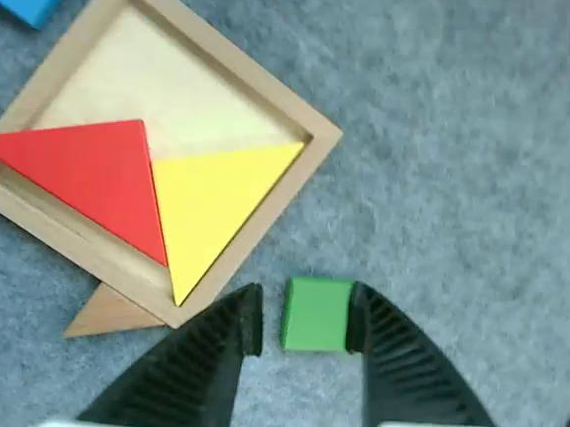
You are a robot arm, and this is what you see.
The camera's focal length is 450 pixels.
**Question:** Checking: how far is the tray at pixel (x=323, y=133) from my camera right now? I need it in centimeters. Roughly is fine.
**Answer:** 20 centimeters.

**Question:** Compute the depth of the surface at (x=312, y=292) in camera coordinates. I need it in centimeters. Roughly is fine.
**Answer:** 21 centimeters.

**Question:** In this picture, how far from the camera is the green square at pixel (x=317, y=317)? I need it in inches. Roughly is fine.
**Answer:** 8 inches.

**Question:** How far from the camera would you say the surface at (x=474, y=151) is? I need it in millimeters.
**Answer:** 219 millimeters.

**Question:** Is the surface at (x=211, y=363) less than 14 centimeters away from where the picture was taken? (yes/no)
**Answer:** Yes.

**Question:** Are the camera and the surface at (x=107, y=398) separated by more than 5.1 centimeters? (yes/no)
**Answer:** Yes.

